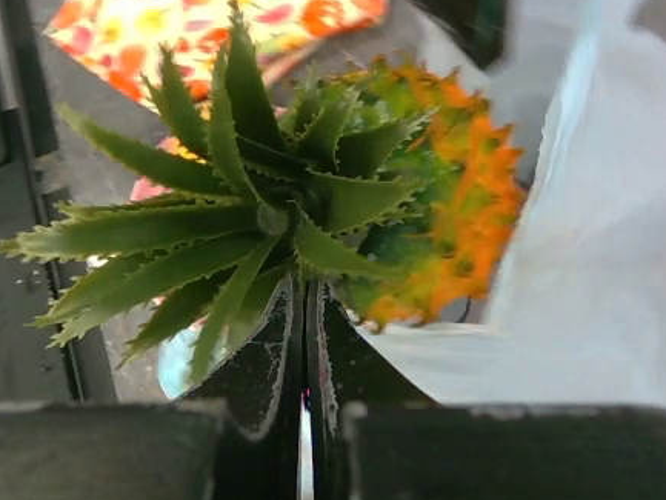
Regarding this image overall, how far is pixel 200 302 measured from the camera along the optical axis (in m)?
0.150

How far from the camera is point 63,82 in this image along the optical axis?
54.1cm

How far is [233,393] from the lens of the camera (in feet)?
0.276

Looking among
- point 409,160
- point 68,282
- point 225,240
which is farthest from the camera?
point 68,282

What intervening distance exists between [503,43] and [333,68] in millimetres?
320

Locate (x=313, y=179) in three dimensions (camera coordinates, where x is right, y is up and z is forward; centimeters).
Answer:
(-0.5, 1.9, 15.8)

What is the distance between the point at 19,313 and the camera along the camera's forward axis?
508 millimetres

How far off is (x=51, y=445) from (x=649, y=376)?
0.527 m

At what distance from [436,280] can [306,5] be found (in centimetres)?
39.5

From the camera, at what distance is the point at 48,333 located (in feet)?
1.661

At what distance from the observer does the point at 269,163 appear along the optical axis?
157 mm

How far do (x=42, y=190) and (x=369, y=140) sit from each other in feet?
1.510

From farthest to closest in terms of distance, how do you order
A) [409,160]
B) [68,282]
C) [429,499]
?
1. [68,282]
2. [409,160]
3. [429,499]

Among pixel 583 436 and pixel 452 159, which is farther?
pixel 452 159

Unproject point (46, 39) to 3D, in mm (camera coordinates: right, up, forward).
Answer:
(-271, 199, 548)

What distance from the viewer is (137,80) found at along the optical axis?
1.739 feet

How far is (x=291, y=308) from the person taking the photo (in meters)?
0.126

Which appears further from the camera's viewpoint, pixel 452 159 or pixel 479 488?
pixel 452 159

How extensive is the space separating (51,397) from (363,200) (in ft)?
1.449

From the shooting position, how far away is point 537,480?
1.30 inches

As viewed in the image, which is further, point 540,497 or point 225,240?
point 225,240

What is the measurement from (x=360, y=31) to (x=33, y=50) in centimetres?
31.0

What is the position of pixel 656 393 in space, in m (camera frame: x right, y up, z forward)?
(0.253, -0.112, 0.483)
